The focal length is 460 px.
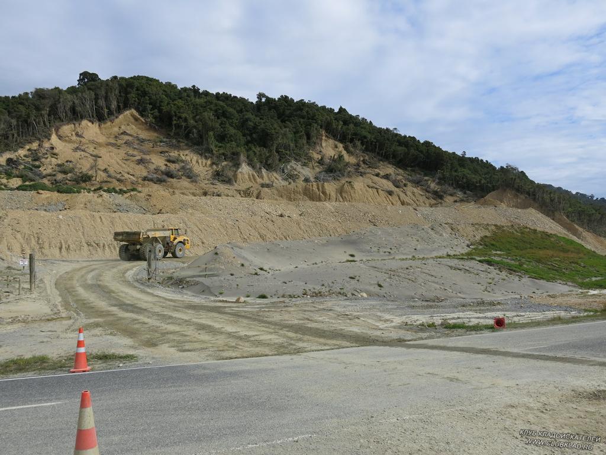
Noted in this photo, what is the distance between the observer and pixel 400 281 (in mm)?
26734

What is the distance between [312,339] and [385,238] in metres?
33.4

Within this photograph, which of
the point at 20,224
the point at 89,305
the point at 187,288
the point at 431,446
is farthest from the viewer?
the point at 20,224

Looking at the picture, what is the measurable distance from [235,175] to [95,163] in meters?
18.2

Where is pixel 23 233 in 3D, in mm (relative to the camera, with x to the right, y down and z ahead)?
(-21459, 477, 35562)

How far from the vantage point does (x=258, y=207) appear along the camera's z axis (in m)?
52.6

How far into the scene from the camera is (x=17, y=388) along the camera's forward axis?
742 cm

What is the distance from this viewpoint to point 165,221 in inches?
1722

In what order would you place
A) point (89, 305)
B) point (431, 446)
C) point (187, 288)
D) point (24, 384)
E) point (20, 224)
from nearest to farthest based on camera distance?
point (431, 446), point (24, 384), point (89, 305), point (187, 288), point (20, 224)

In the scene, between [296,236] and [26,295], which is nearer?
[26,295]

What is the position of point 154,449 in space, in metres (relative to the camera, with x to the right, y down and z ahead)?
(-1.55, 2.31, 4.82)

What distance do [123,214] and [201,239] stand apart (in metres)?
7.30

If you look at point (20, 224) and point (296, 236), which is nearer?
point (20, 224)

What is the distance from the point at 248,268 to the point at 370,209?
32589 mm

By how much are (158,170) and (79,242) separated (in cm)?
2856

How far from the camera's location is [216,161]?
69.9 m

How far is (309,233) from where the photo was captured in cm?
4941

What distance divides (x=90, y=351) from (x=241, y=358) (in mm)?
3663

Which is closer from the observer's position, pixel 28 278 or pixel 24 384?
pixel 24 384

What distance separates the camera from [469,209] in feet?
217

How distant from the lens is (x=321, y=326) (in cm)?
1446

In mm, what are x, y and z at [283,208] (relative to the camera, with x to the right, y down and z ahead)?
(-2291, -2155, 53562)

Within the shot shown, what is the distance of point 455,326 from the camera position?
48.5ft
